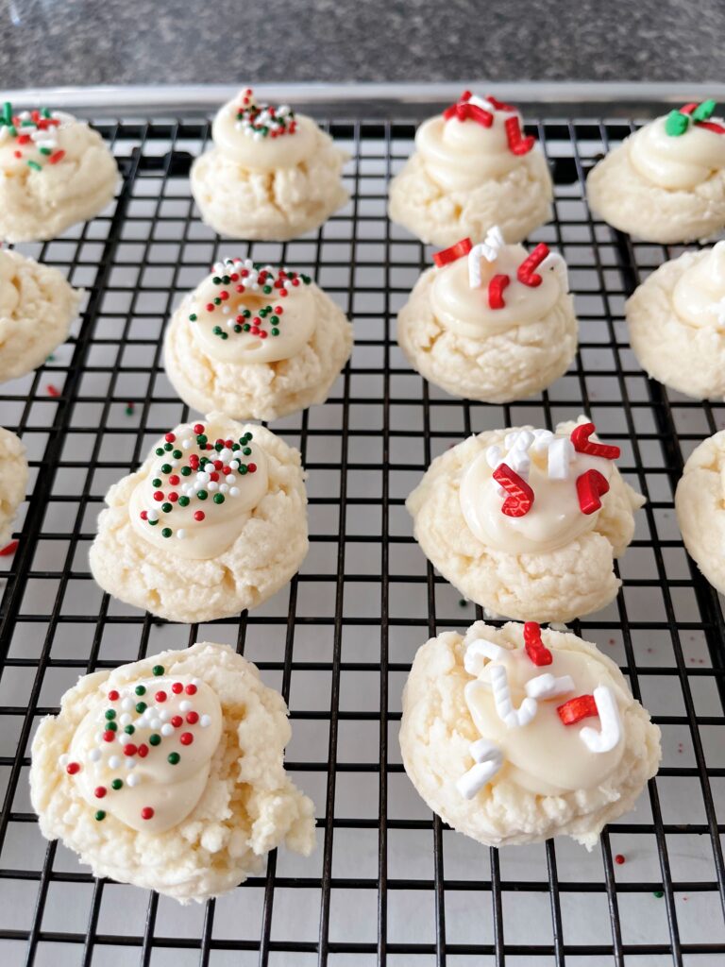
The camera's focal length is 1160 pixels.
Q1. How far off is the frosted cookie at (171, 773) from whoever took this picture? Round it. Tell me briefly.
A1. 22 centimetres.

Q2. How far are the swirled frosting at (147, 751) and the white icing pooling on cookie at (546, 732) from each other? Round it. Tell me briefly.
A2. Looks like 7 centimetres.

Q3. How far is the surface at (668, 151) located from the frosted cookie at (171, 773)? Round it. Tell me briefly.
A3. About 21 centimetres apart.

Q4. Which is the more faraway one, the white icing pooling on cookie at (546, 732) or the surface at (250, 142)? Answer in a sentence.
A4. I think the surface at (250, 142).

